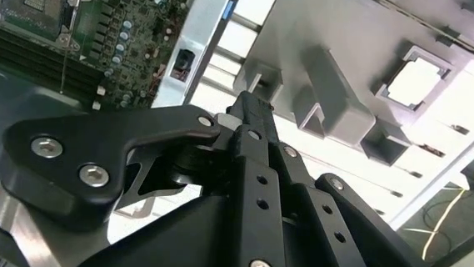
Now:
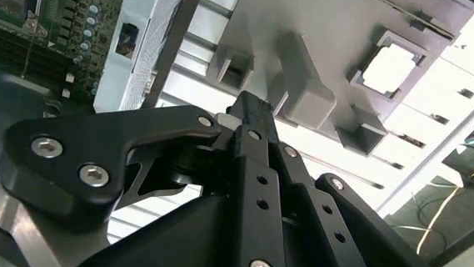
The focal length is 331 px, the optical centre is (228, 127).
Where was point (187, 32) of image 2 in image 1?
[217, 46]
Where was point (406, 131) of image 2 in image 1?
[427, 141]
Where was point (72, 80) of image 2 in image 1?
[103, 93]
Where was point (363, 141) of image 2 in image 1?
[387, 152]
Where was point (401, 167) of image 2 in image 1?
[420, 175]
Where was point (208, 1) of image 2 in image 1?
[239, 16]
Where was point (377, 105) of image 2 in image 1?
[400, 117]
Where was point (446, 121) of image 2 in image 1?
[467, 131]
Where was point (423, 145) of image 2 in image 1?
[443, 155]
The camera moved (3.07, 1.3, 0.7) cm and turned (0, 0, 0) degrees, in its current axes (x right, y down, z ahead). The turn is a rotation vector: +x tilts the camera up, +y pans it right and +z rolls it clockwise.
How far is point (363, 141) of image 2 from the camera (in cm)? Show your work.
Same point in image 1: (387, 152)
Lens distortion: small
With the camera's turn undone = (387, 152) rotated by (0, 0, 0) degrees = (387, 152)
Disparity in x = 387 - 363 = 24 px
Pixels from centre = 387 - 228 = 159 px
Depth = (focal length · move right - pixels from centre · move ahead) / disparity = (331 · 3.07 - 159 · 0.7) / 24 = (1016.17 - 111.3) / 24 = 904.87 / 24 = 37.7 cm
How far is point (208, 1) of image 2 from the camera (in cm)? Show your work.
Same point in image 1: (239, 16)
Lens distortion: small
With the camera's turn undone = (239, 16) rotated by (0, 0, 0) degrees = (239, 16)
Disparity in x = 239 - 208 = 31 px
Pixels from centre = 239 - 228 = 11 px
Depth = (focal length · move right - pixels from centre · move ahead) / disparity = (331 · 3.07 - 11 · 0.7) / 31 = (1016.17 - 7.7) / 31 = 1008.47 / 31 = 32.5 cm
